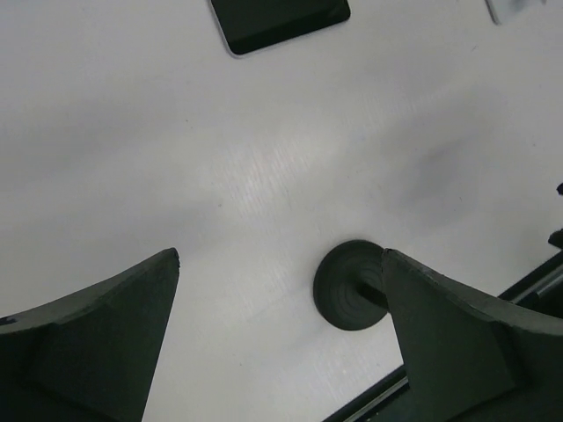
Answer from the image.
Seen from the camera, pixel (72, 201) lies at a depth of 0.317 m.
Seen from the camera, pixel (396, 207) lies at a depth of 0.436 m.
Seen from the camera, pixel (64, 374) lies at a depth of 0.072 m.
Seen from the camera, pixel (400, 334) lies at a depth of 0.124 m.
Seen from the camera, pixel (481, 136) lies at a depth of 0.469 m.
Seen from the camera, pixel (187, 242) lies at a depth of 0.356 m.
